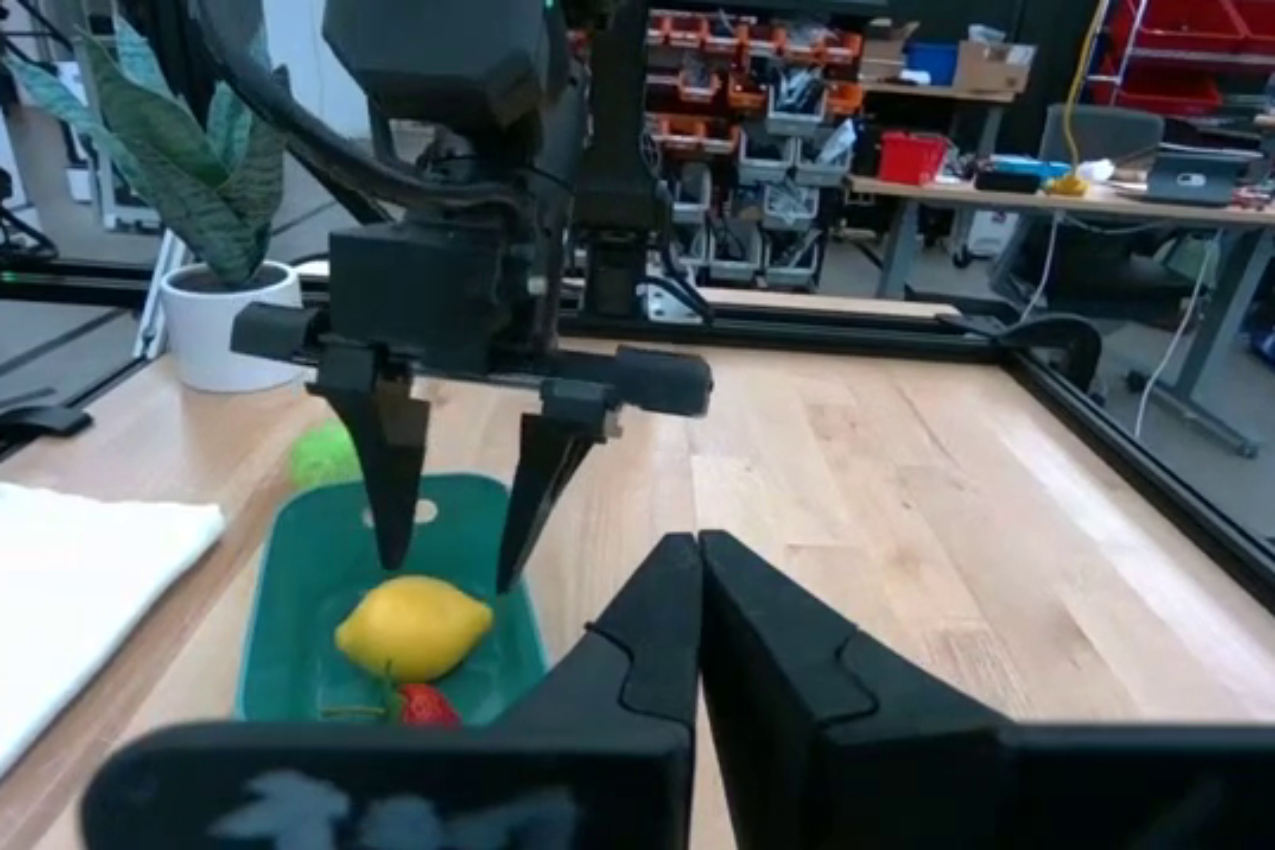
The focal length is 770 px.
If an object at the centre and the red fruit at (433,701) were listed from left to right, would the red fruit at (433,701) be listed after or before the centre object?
before
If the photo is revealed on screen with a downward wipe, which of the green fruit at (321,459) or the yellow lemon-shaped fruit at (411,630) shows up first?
the green fruit
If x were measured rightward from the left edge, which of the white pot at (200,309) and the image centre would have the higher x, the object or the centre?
the centre
